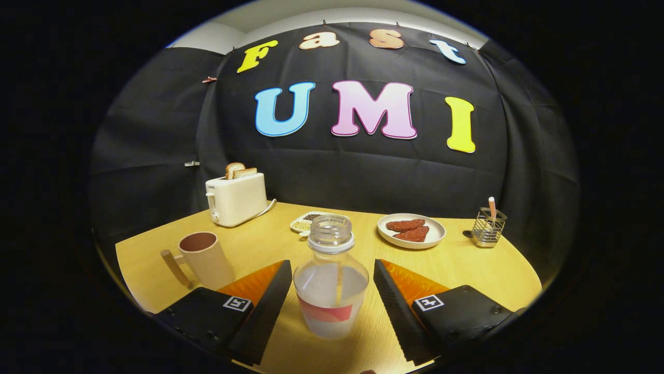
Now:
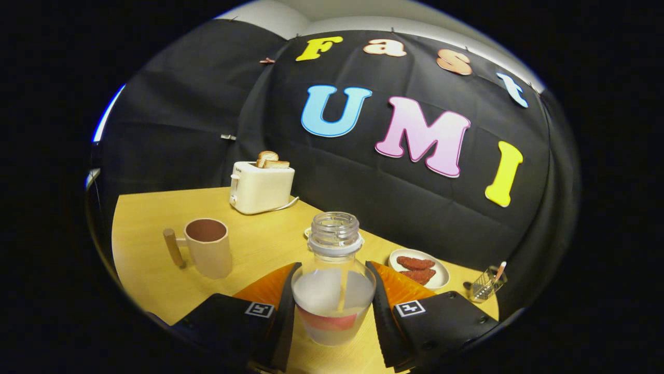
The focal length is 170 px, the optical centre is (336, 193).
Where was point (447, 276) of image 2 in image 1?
[442, 229]
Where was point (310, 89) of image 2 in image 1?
[257, 96]
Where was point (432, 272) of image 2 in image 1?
[426, 228]
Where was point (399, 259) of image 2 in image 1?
[388, 225]
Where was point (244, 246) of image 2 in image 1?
[240, 252]
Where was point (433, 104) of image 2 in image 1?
[374, 79]
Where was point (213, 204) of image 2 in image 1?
[199, 227]
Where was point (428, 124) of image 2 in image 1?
[374, 98]
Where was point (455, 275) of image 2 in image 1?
[450, 226]
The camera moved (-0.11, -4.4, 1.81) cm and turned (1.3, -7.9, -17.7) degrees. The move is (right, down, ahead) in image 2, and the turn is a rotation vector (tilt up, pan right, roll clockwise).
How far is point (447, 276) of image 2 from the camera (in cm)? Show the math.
In image 1: (442, 229)
Lens distortion: too large to triangulate
Depth ≈ 34.8 cm
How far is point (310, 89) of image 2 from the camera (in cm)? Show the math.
In image 1: (257, 96)
Lens distortion: too large to triangulate
Depth ≈ 72.2 cm
